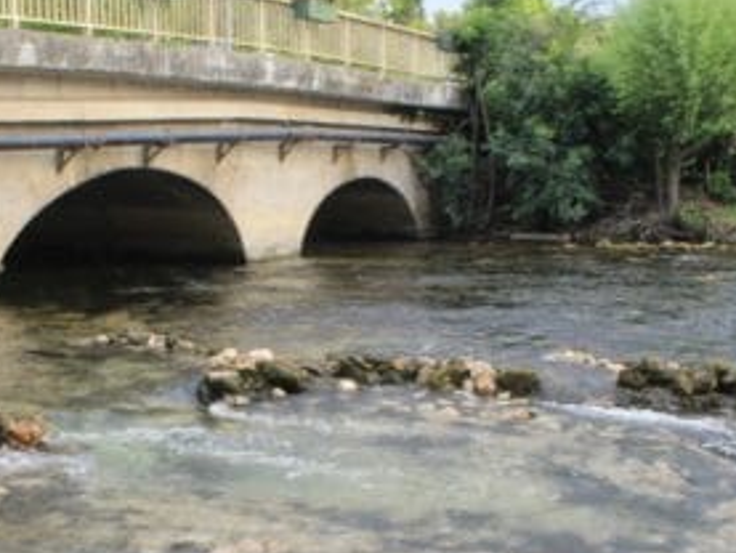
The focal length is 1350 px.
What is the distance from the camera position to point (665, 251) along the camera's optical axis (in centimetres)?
2710

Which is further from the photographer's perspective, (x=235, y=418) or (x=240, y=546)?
(x=235, y=418)

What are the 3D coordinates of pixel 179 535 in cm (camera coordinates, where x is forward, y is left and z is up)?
(789, 112, -154)

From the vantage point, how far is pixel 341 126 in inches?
1028

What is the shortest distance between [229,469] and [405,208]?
2134 cm

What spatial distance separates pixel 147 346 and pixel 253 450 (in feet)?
15.7

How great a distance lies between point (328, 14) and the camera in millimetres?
24976

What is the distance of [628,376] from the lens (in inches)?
505

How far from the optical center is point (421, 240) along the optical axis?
30607mm

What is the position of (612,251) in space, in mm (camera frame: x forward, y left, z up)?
(27051, -4780, 481)

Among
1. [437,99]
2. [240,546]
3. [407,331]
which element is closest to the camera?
[240,546]

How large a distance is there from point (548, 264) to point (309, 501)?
53.5 feet

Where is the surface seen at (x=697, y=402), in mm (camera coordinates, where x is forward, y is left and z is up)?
(12198, -2913, -1126)

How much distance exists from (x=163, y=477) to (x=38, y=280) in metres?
13.2

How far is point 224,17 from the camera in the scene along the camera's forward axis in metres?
21.7

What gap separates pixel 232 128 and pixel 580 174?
34.6 ft

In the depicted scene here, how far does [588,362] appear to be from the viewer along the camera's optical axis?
14.1 m

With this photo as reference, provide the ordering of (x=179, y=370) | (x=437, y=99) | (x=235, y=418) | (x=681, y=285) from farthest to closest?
(x=437, y=99) → (x=681, y=285) → (x=179, y=370) → (x=235, y=418)

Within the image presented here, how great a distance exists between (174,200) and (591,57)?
440 inches

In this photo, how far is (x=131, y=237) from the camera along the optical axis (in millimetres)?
24720

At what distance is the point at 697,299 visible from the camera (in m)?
19.5

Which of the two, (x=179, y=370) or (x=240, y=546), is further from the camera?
(x=179, y=370)

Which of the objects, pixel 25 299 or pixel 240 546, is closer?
pixel 240 546
